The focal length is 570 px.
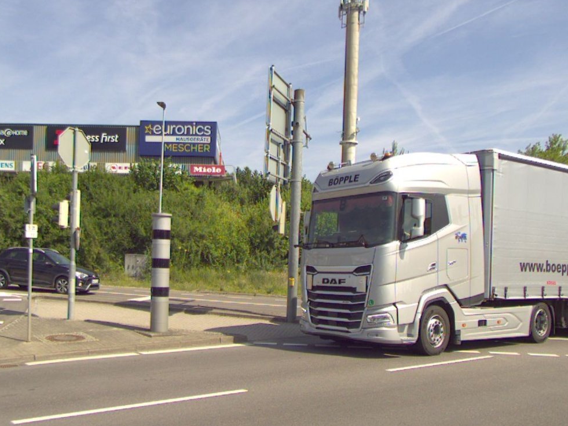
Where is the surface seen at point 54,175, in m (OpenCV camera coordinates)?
(-13.68, -2.22, 32.83)

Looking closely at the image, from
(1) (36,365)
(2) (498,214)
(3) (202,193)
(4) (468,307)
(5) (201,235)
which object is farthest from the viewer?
(3) (202,193)

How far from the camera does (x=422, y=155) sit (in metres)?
11.7

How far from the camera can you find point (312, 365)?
905 cm

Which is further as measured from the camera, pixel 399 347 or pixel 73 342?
pixel 399 347

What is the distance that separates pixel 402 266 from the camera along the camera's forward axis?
10.9 metres

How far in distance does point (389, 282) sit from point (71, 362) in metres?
5.93

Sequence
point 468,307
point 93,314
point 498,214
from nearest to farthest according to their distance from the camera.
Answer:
1. point 468,307
2. point 498,214
3. point 93,314

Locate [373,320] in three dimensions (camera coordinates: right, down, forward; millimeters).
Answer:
(1681, 1992, 11169)

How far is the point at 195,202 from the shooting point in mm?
33011

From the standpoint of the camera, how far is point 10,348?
9526 millimetres

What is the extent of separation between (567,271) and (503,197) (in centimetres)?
328

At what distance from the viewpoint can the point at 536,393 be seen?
7519 mm

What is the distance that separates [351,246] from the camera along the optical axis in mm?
11682

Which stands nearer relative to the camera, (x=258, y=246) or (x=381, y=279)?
(x=381, y=279)

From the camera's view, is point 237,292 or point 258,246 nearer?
point 237,292

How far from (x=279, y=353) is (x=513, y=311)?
19.4 ft

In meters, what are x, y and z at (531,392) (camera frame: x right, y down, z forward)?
(3.11, 2.21, 7.57)

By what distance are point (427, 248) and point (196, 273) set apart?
19.0 metres

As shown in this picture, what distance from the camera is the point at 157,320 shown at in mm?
11983

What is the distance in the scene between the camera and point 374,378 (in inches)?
324

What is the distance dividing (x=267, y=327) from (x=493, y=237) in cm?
535

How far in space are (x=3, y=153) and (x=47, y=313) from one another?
4274 centimetres
